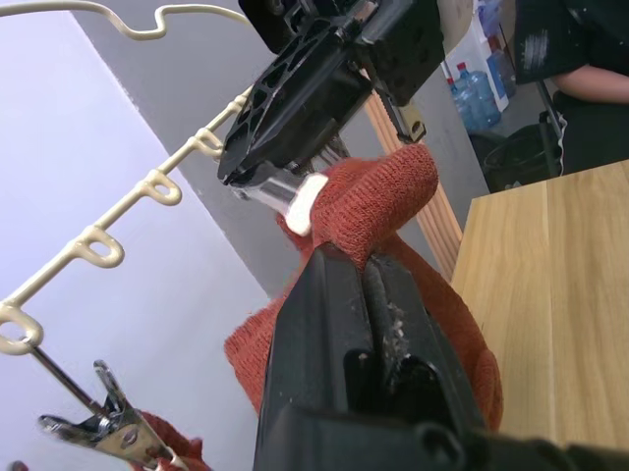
**Question:** How far is point [584, 429] from where the picture was taken, in cm? Round it.
**Answer:** About 29 cm.

**Question:** The silver clip near [296, 199] is how far from the camera, in cm? Round it.
**Answer:** About 12 cm.

**Question:** the depth at point [609, 87], in cm? Round it.
**Answer:** About 87 cm.

**Question:** Measure the straight-line distance from point [609, 87] to the silver clip near [296, 199]. Answer in cm. Round it.
**Answer:** About 105 cm.

**Question:** How much distance separates the camera from point [611, 185], in cm? Round it.
**Answer:** About 46 cm.

**Question:** Based on this photo, what's the distance between point [584, 429] and point [570, 199], in cm? Round it.
**Answer:** About 31 cm.

**Question:** In the actual world, point [611, 185] is how far from point [64, 148], in cm? Round it.
**Answer:** About 88 cm.

